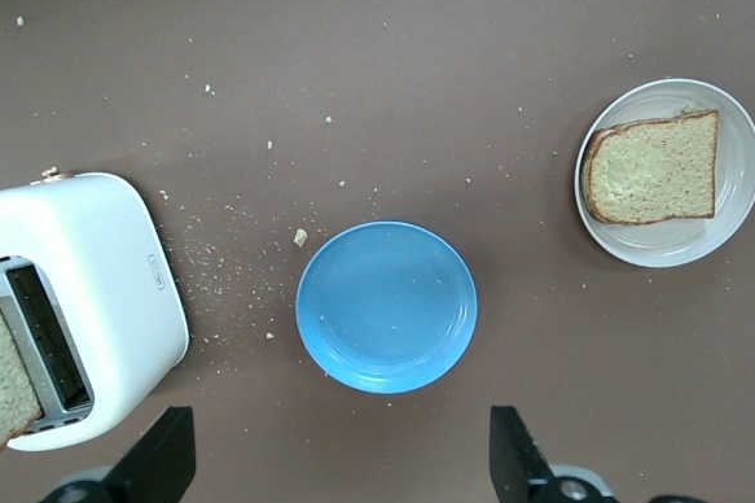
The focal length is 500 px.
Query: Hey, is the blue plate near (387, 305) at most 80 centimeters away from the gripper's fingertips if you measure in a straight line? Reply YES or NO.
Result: YES
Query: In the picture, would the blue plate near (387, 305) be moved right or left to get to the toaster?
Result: Left
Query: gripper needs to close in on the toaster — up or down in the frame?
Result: Up
